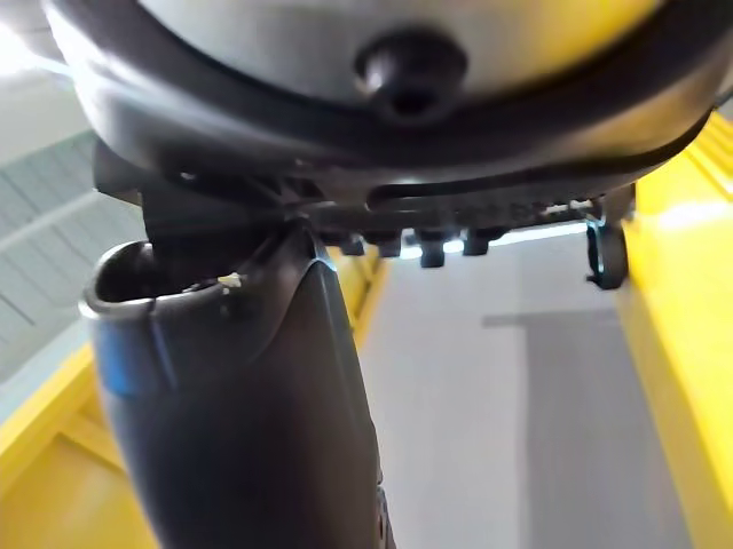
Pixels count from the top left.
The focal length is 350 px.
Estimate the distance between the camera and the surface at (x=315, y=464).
It's 6.3 centimeters away.
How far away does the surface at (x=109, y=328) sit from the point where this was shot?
4.9 centimeters, roughly.
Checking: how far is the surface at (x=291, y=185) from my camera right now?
Depth: 6.6 centimeters.
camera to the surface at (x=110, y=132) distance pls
Roughly 5.8 centimeters.
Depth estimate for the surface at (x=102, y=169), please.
That's 6.5 centimeters.
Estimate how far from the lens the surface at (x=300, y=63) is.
Approximately 4.9 centimeters.
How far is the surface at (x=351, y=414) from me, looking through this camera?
Close to 7.4 centimeters.
